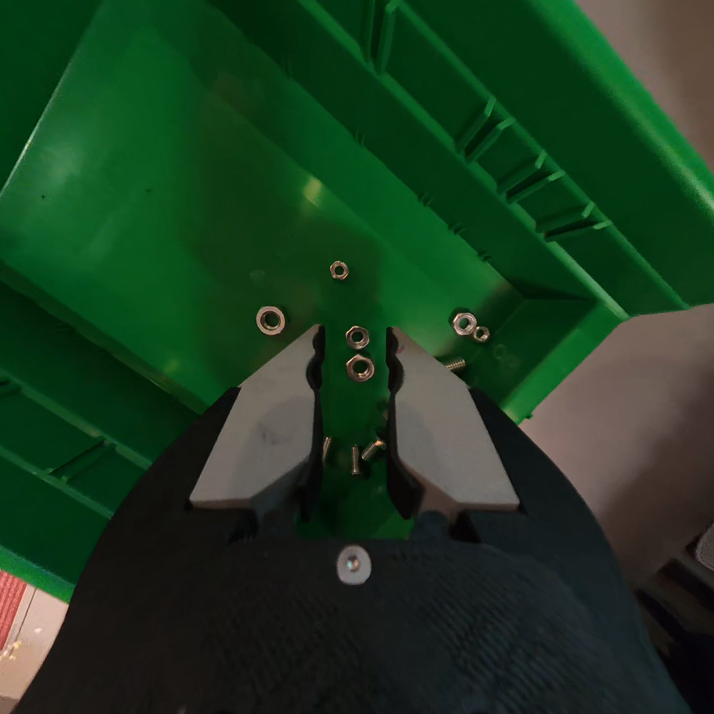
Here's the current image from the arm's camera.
- how far away is pixel x=216, y=184 from the camera in this shot
Measure in cm. Number only.
= 16.2
- What's the distance from my viewpoint to pixel x=89, y=211 (cm)? Number only.
= 16.3
- Which of these is closer to the viewer: pixel x=401, y=248 or pixel x=92, y=456?
= pixel x=92, y=456
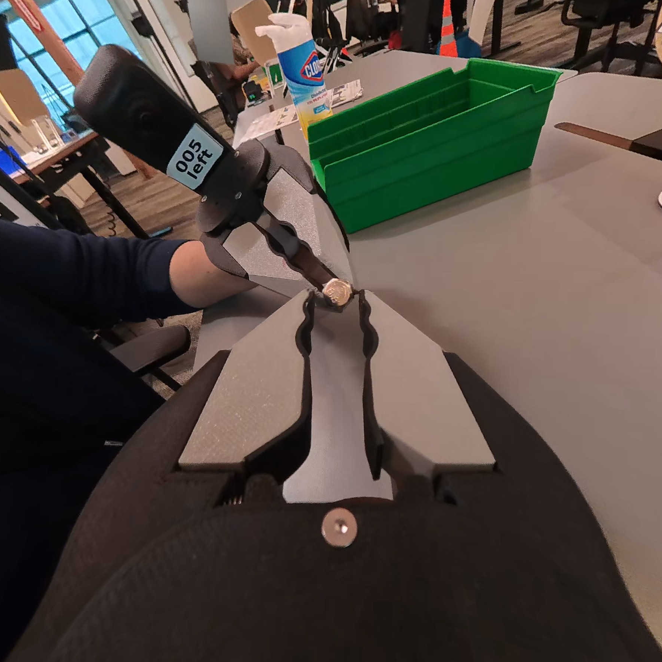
- how far away is pixel x=244, y=274 from the camera in this shot
Measure in cm. Number only.
= 18.3
- What's the distance from my viewpoint to pixel x=466, y=497 (cm)? Number only.
= 5.8
- Which of these is closer to the viewer: pixel x=302, y=384 or pixel x=215, y=190?
= pixel x=302, y=384
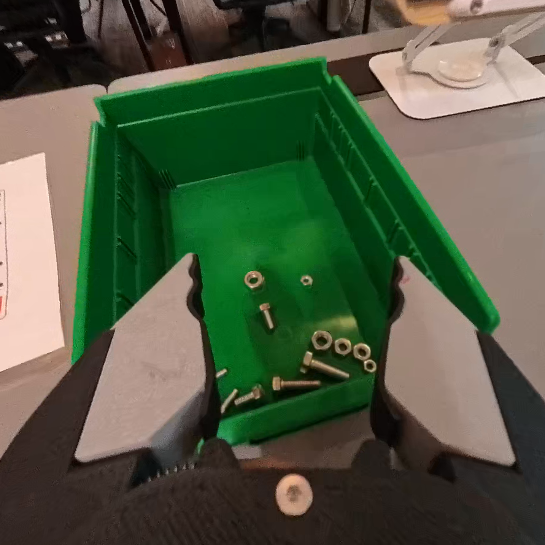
- how far away is pixel x=282, y=356 from the camera in this shot
Measure in cm. Number only.
= 24.8
- What's the distance from my viewpoint to pixel x=475, y=132 (cm)? Number only.
= 37.3
- Which of these is closer to the viewer: pixel x=289, y=14 or pixel x=403, y=340?
= pixel x=403, y=340
